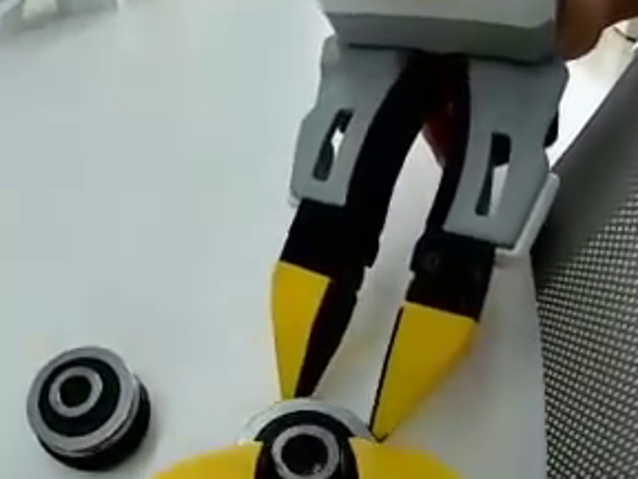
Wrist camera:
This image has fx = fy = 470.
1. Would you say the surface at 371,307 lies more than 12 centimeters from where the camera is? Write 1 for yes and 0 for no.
1
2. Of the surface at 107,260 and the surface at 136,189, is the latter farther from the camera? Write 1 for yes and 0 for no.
1
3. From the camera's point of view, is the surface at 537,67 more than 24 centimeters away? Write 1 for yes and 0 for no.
0
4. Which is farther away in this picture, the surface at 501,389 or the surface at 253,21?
the surface at 253,21
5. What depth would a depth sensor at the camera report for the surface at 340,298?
15.0 centimeters
